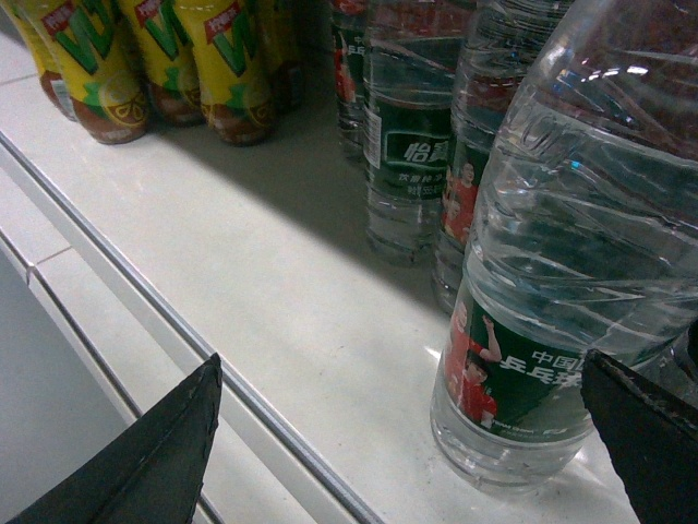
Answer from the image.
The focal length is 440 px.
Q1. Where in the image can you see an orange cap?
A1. I don't see the orange cap anywhere in the frame.

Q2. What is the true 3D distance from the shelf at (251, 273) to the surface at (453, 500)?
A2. I get 18.8 cm.

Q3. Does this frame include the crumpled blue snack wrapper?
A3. nope

